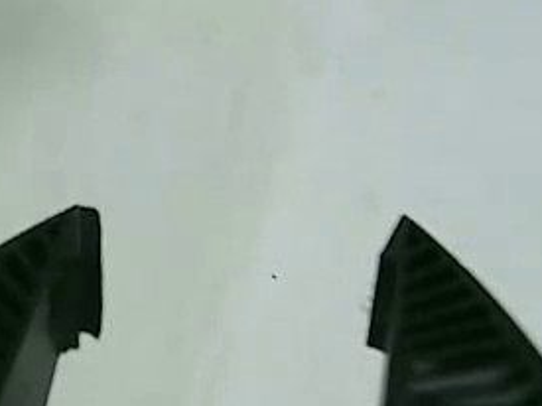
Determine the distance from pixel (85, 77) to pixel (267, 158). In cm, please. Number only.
4.4
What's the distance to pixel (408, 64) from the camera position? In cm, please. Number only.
20.9
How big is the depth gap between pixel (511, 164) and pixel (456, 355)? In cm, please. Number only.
11.7
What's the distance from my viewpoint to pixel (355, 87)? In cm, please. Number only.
20.5
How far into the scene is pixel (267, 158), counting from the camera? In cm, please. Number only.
19.9
